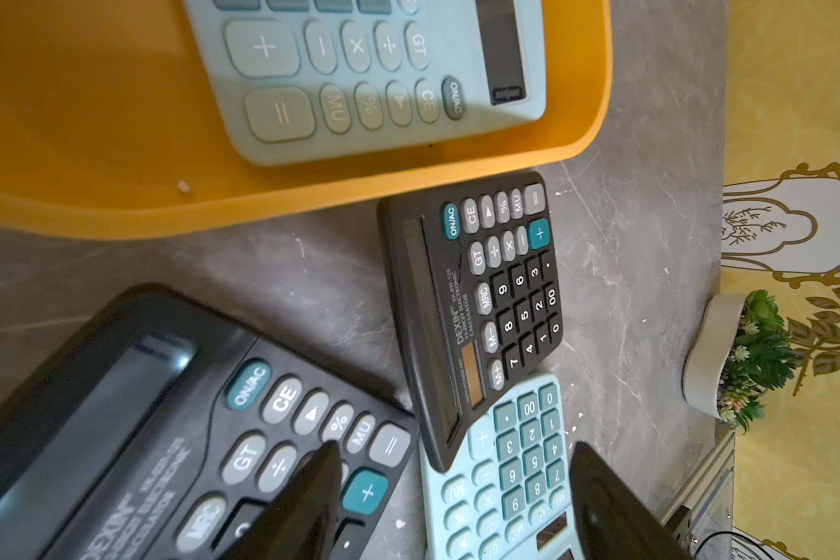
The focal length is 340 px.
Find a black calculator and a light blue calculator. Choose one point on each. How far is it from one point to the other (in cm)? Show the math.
Black calculator: pixel (466, 237), depth ≈ 17.9 cm
Light blue calculator: pixel (349, 66), depth ≈ 13.9 cm
Difference across the image ≈ 8.0 cm
Depth difference = 17.9 − 13.9 = 4.0 cm
Distance = √(difference across the image² + depth difference²) = √(8.0² + 4.0²) = 8.9 cm
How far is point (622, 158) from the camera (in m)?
0.32
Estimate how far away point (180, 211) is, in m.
0.07
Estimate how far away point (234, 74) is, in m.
0.12
